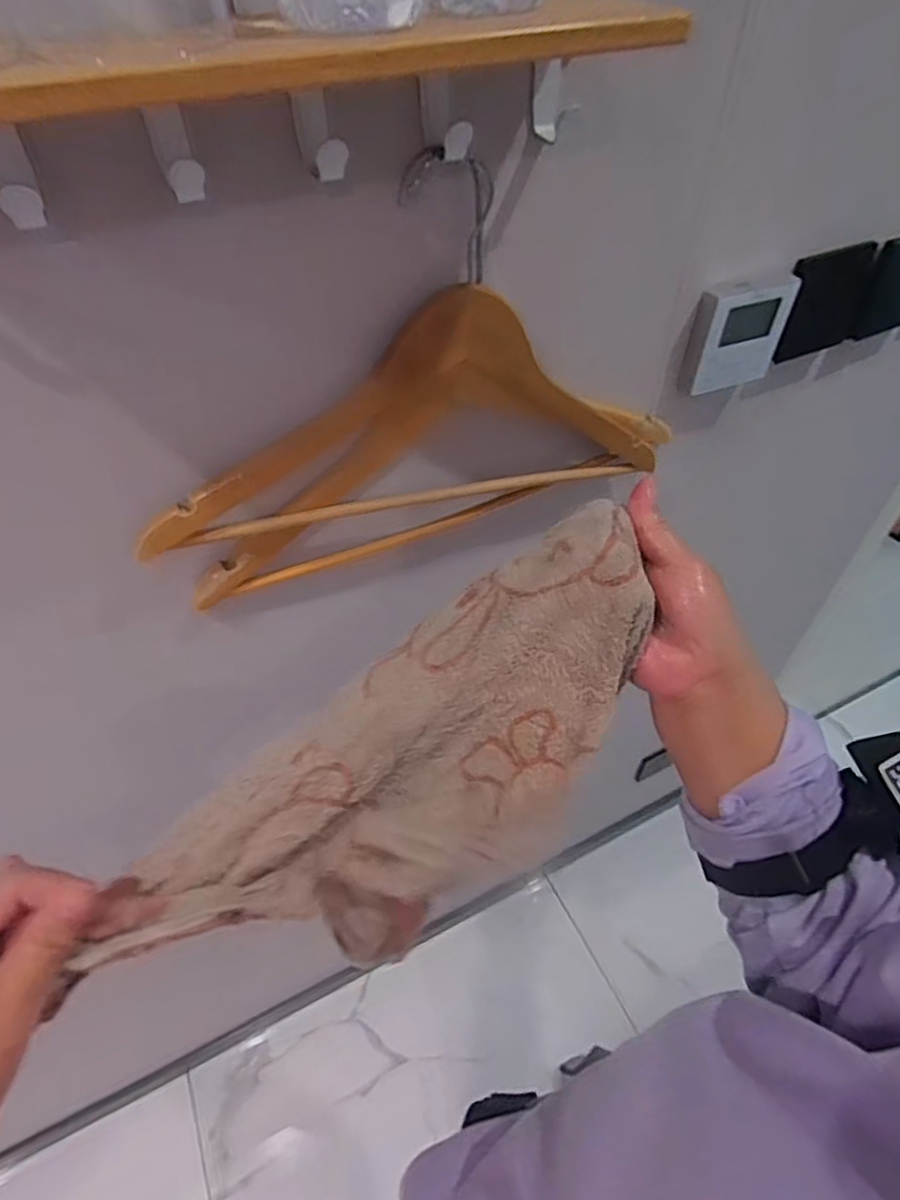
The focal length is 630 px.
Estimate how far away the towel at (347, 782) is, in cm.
33.2
